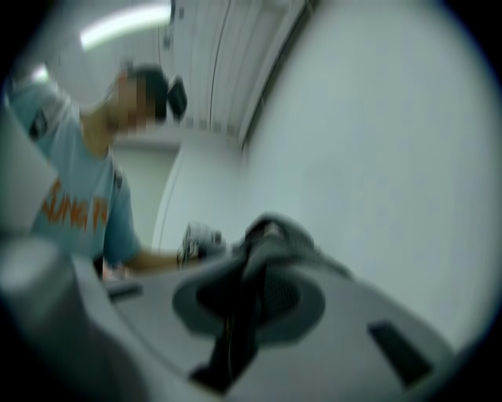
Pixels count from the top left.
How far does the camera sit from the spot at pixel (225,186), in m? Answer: 1.76
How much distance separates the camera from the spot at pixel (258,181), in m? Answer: 1.14
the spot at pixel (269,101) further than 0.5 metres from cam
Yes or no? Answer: yes
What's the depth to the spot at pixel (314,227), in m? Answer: 0.41
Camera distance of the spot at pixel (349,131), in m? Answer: 0.30
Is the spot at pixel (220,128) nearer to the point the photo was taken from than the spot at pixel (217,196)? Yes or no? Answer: no
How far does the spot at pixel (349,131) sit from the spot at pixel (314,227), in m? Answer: 0.37
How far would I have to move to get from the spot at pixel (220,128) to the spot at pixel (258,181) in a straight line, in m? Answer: 1.58
